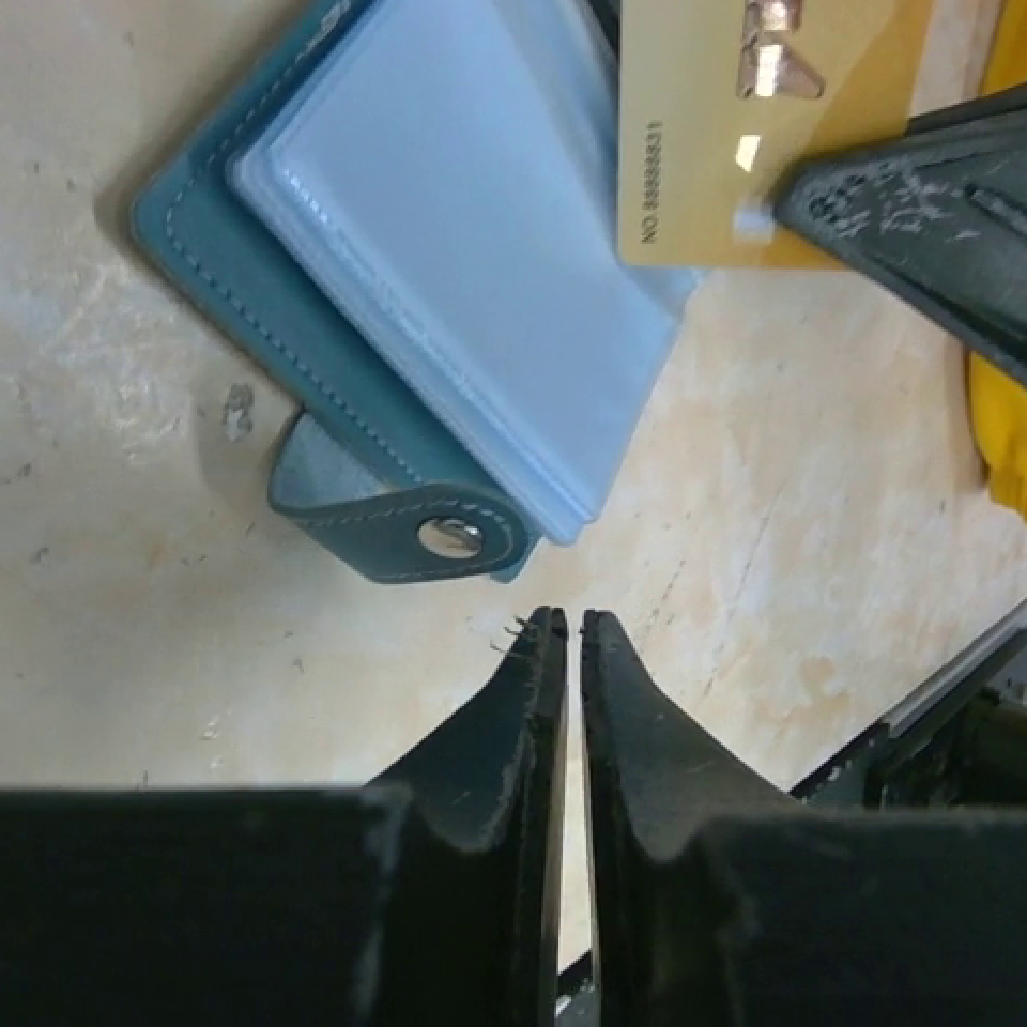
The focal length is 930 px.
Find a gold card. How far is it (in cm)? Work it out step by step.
Location: (769, 84)
Opposite edges: (619, 133), (901, 133)
Size in the image = 901 - 619 = 282 px
Real size ≈ 5.3 cm
Depth = focal length × real size / size in the image = 930 × 5.3 / 282 = 17.5 cm
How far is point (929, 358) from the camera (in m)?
0.34
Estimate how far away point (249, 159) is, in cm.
12.2
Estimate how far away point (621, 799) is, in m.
0.08
